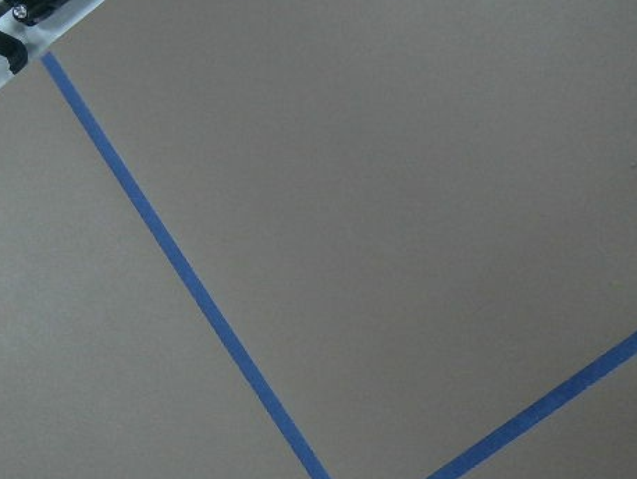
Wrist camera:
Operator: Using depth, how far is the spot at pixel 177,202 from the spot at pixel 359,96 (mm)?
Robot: It's about 141 millimeters.
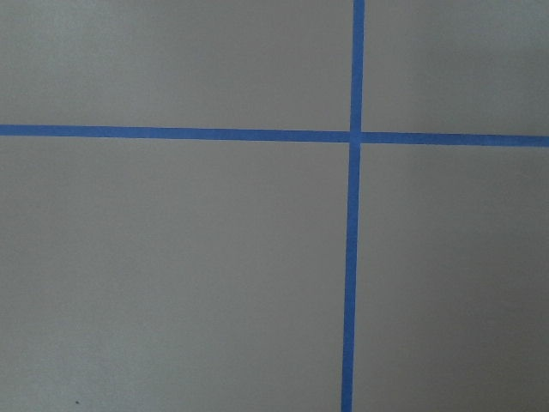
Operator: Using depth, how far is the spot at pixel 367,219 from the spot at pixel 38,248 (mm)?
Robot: It's about 307 millimeters.
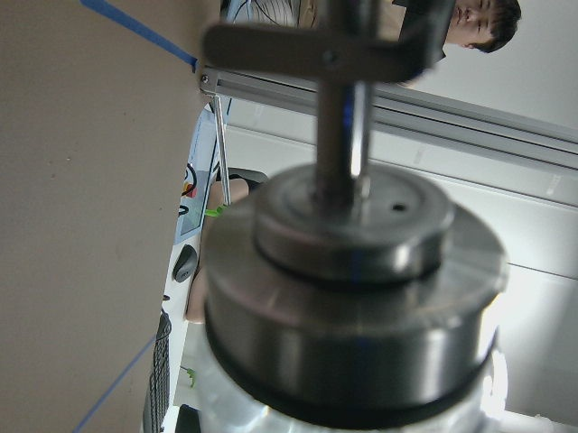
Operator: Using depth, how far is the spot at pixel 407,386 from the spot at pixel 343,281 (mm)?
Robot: It's about 32 millimeters.
